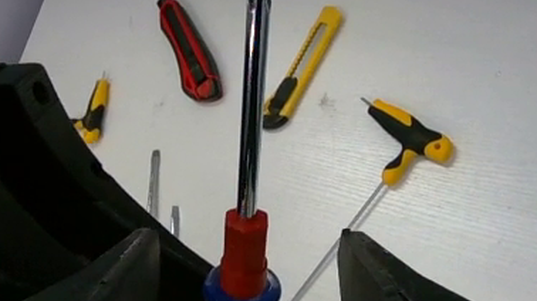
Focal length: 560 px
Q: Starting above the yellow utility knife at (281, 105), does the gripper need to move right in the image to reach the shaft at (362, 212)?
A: yes
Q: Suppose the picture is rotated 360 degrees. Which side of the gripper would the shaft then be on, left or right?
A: right
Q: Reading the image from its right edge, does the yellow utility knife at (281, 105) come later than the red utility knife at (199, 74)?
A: no
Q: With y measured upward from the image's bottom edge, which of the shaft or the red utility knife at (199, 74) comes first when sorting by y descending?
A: the red utility knife
